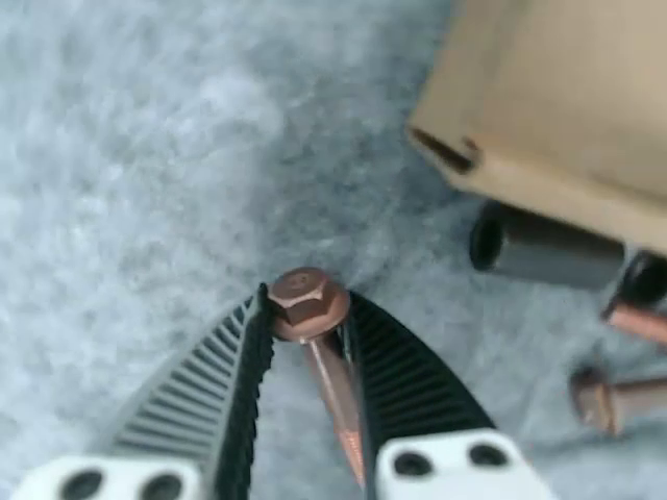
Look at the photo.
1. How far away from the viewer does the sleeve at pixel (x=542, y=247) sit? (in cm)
Around 12.3cm.
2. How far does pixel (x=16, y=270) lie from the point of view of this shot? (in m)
0.134m, roughly.
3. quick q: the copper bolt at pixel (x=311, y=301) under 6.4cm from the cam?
no
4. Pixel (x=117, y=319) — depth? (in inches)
Pixel (x=117, y=319) sits about 5.5in away.
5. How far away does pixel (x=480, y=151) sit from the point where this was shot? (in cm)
It's about 9.2cm away.
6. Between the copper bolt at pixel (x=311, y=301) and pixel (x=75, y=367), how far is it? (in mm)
Estimated: 82mm.
